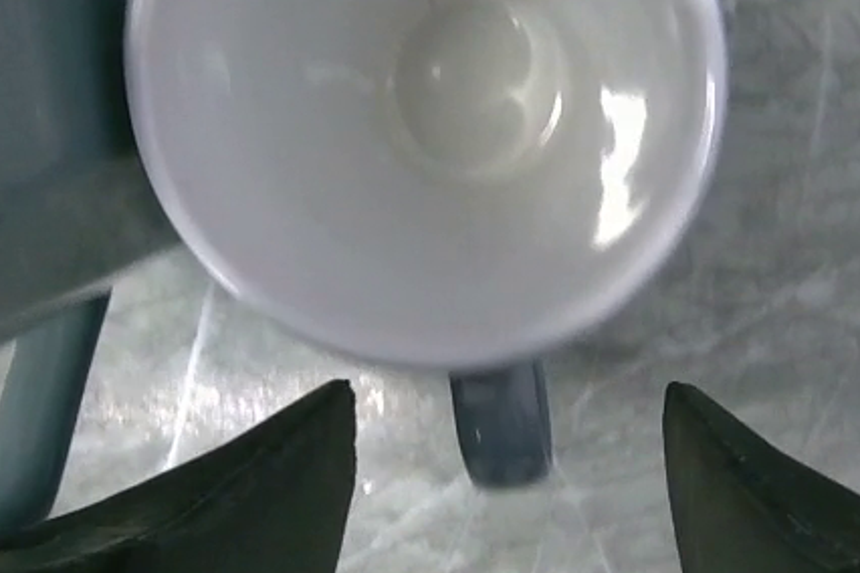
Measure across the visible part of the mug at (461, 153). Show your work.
True size ≈ 6.5 cm
Opposite edges: (142, 153), (715, 153)
Size in the image = 715 - 142 = 573 px
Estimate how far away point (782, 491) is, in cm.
9.2
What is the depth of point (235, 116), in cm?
10.1
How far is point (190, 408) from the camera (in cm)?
19.5
